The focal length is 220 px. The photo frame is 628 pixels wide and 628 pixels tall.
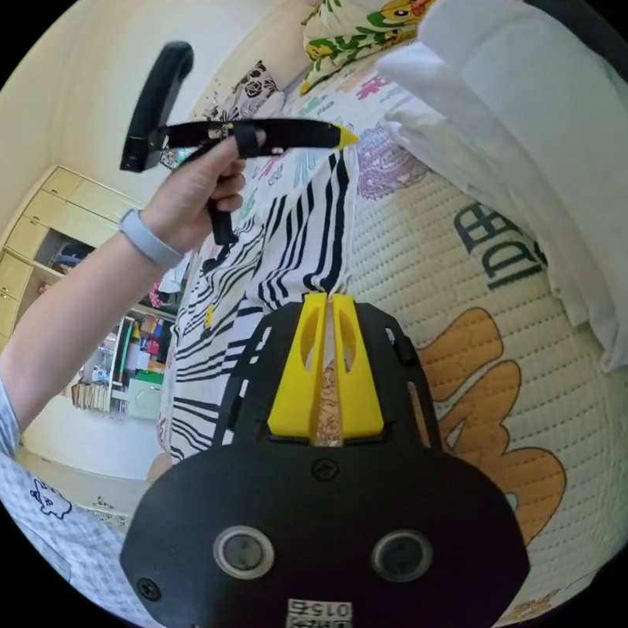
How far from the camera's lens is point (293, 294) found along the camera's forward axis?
0.746ft

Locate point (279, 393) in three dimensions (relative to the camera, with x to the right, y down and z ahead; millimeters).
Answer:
(-12, 27, 70)

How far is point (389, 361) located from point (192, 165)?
206 mm

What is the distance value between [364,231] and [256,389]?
15.7 cm

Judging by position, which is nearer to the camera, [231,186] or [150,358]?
[231,186]

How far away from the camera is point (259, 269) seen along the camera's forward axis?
30.9 centimetres

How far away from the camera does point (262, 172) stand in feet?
1.721

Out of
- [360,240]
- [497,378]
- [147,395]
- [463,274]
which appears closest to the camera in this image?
[497,378]

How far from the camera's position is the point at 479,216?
0.351ft

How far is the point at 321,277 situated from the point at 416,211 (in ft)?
0.336

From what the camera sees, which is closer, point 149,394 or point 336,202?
point 336,202

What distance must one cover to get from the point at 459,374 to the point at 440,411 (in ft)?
0.073

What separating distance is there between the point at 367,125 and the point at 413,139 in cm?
16.9

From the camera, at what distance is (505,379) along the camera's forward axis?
7.9 centimetres

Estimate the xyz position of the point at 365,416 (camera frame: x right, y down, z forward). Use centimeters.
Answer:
(1.5, 3.2, 6.3)

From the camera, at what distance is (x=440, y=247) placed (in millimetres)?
124

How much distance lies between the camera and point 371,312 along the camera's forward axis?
101mm

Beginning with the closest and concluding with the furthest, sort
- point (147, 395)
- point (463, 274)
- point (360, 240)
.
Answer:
point (463, 274) → point (360, 240) → point (147, 395)

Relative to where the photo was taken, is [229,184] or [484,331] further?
[229,184]

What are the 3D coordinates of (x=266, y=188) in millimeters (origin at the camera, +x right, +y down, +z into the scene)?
(-111, -276, 433)

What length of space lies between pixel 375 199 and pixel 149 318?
8.584 feet

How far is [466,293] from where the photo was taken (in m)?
0.105

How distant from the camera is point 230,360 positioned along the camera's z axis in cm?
30.3
